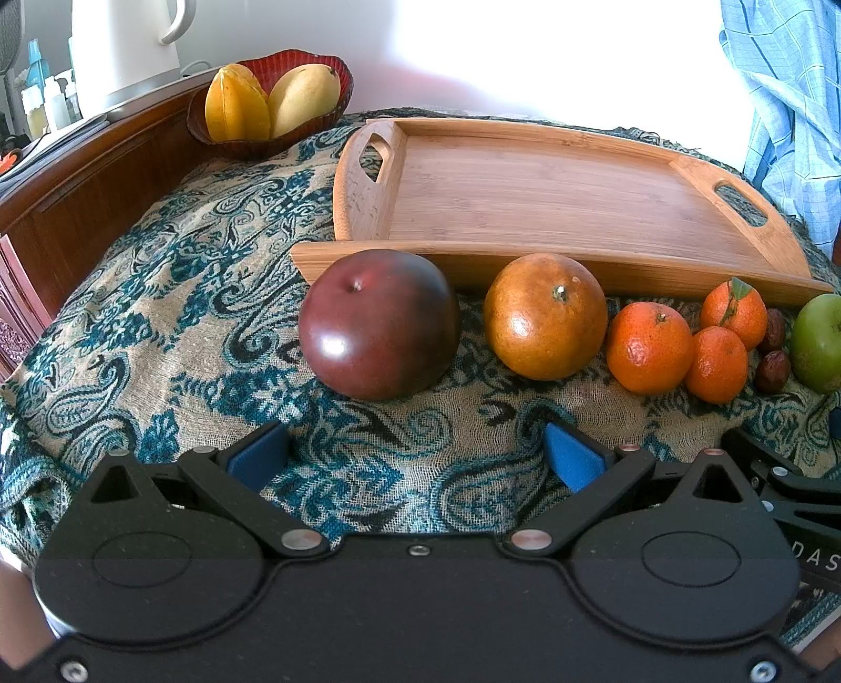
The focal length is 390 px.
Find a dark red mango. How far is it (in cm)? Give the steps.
Position in the image: (379, 323)
Edge pixels: (298, 325), (460, 325)
Size in the image = 460 - 298 = 162 px
True size ≈ 6.2 cm
Depth = focal length · true size / size in the image = 390 · 6.2 / 162 = 14.9 cm
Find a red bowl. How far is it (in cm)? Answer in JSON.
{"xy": [326, 113], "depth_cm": 39.1}
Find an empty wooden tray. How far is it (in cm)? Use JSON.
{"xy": [525, 189], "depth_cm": 26.9}
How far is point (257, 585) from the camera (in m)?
0.046
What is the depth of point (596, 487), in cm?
7.3
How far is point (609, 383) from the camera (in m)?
0.160
